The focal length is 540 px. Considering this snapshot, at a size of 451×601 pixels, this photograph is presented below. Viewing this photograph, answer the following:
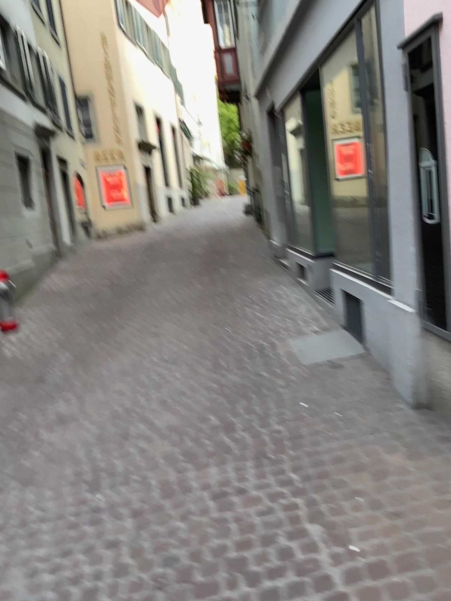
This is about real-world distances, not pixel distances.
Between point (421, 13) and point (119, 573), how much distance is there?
2916 millimetres

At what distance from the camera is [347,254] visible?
4935 millimetres

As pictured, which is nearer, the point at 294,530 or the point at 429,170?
the point at 294,530

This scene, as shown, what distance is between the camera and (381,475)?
262 cm

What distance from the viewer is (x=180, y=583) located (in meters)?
2.19

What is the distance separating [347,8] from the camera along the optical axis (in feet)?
12.2

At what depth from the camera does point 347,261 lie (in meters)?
4.94

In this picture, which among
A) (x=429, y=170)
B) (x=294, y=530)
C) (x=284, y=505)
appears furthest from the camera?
(x=429, y=170)

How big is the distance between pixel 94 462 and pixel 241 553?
1.36 meters

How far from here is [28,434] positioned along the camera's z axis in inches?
154

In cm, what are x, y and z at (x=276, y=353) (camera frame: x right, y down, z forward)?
(44, 45, 459)

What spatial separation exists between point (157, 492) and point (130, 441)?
0.69m

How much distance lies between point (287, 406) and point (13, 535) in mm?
1765

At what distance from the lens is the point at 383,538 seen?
2.21m

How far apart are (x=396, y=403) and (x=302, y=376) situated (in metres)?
0.85

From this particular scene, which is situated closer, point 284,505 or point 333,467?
point 284,505

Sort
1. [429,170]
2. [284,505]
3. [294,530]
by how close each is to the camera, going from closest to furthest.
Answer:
[294,530] → [284,505] → [429,170]

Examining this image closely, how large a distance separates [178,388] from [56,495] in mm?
1349

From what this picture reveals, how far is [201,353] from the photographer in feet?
16.1

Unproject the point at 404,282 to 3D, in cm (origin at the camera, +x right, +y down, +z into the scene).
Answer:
(103, -11, 313)

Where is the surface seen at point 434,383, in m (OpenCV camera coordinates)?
(1.17, 0.47, 3.04)

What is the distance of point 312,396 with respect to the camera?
3.64 metres
